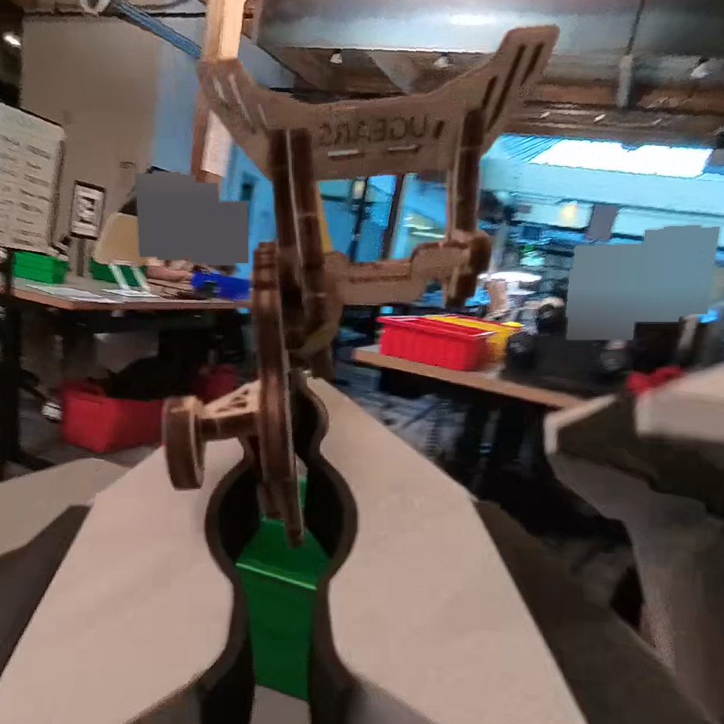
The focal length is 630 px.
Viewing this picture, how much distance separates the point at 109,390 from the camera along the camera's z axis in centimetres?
280.4

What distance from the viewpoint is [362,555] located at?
0.08 metres

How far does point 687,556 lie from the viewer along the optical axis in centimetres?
13.2

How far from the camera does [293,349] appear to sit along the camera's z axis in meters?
0.12

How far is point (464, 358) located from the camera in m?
1.79

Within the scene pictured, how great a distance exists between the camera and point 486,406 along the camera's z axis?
1.77 m

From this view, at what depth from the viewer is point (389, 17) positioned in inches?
175.52

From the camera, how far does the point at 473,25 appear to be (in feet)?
14.00

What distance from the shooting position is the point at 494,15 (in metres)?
4.22
